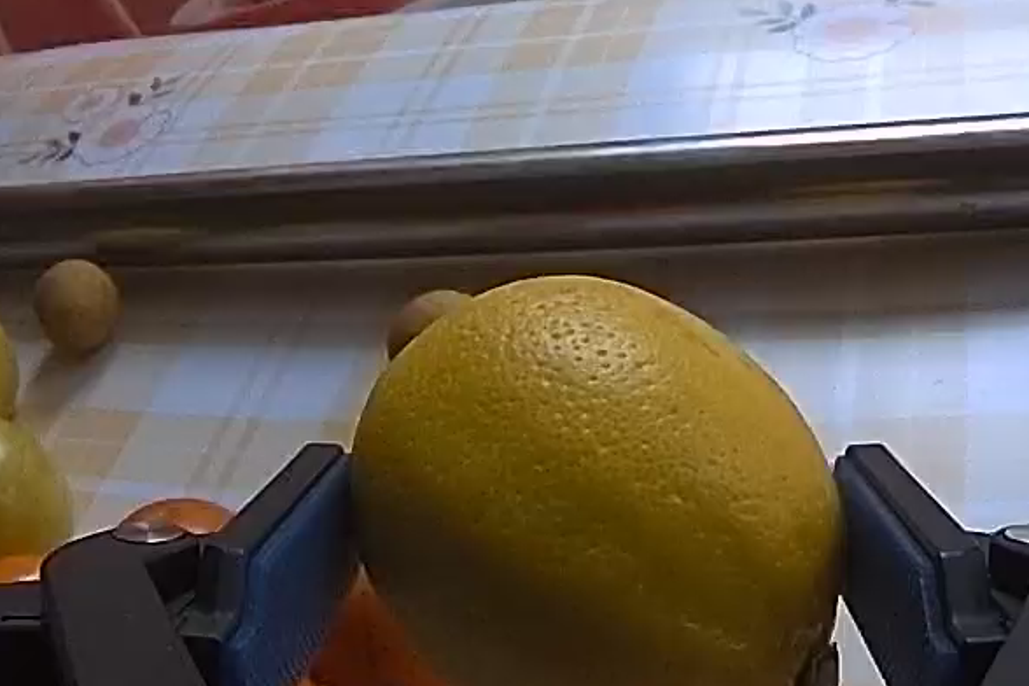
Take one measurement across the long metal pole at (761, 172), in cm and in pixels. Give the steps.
Physical span ≈ 2.6 cm
Edge pixels: (759, 133), (766, 240)
Apparent span = sqrt((766 - 759)^2 + (240 - 133)^2) = 107 px
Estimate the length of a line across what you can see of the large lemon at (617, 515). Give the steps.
Physical span ≈ 4.7 cm
Edge pixels: (356, 515), (839, 515)
Apparent span = 839 - 356 = 483 px
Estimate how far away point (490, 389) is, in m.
0.123
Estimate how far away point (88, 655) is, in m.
0.078
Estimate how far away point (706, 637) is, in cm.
11.5
